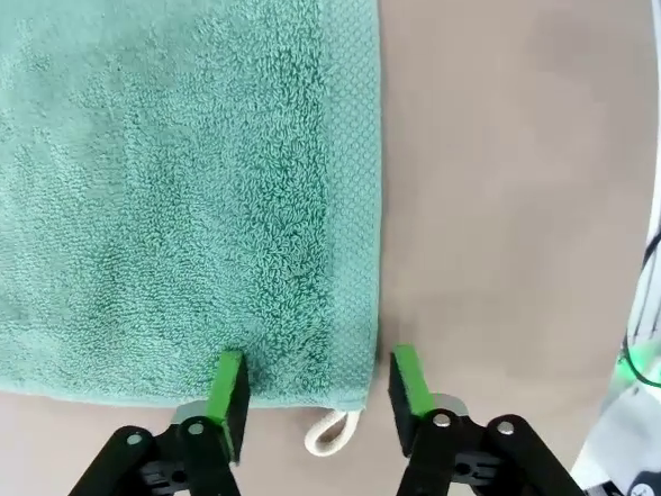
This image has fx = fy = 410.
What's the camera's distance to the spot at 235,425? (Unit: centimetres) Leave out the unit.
11.6
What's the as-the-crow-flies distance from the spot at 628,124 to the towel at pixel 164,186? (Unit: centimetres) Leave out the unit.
18.0
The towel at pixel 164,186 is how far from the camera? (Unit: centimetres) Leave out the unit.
13.0
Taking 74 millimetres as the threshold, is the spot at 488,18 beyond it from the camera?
yes
